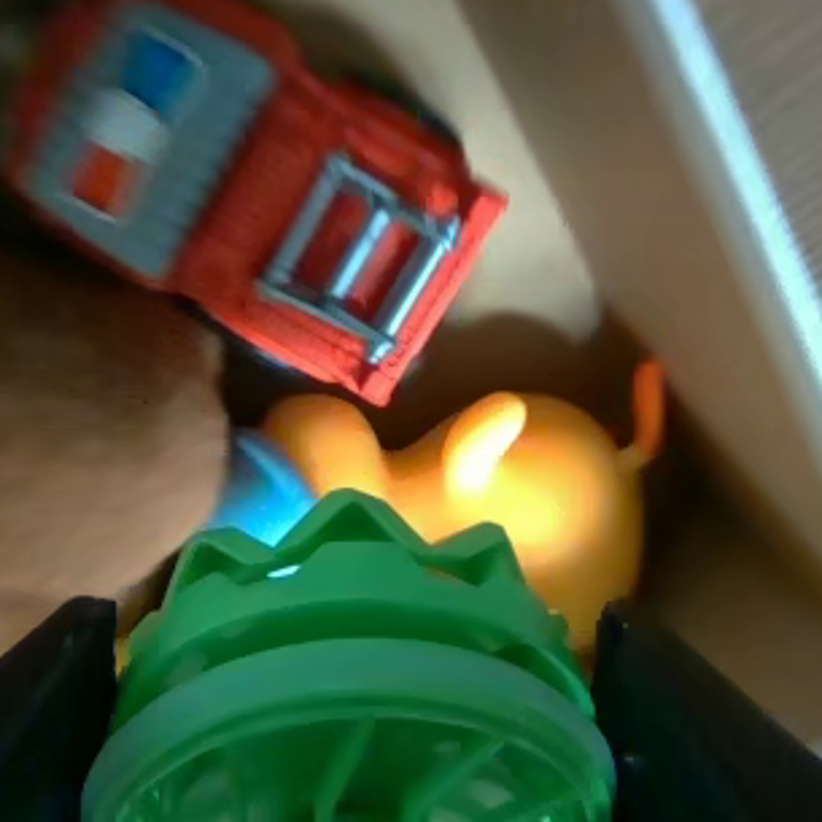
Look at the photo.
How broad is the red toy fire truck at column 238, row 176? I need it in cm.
4.4 cm
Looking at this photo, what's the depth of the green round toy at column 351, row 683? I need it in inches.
2.8 in
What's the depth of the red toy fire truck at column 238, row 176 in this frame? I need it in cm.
14.6 cm
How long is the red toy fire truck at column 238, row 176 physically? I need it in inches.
3.3 in
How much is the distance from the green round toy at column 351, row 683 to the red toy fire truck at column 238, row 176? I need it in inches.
3.7 in
